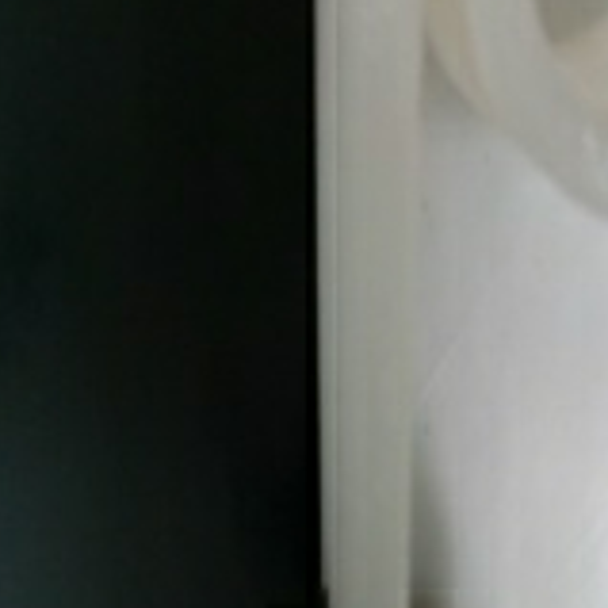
**Question:** Has the spot at column 296, row 231 got more than 10 centimeters of space between it and the camera?
**Answer:** No

**Question:** Report the depth value at the spot at column 59, row 319.
**Answer:** About 8.1 centimeters from the camera.

**Question:** I'm wondering how far the spot at column 296, row 231 is from the spot at column 552, row 338.
**Answer:** 3.7 centimeters

**Question:** Please compute the straight-line distance between the spot at column 453, row 338 and the spot at column 261, row 86.
**Answer:** About 3.1 centimeters, straight-line.

**Question:** How far are the spot at column 78, row 472 and the spot at column 59, row 319 from each other?
**Answer:** 1.3 centimeters or so.

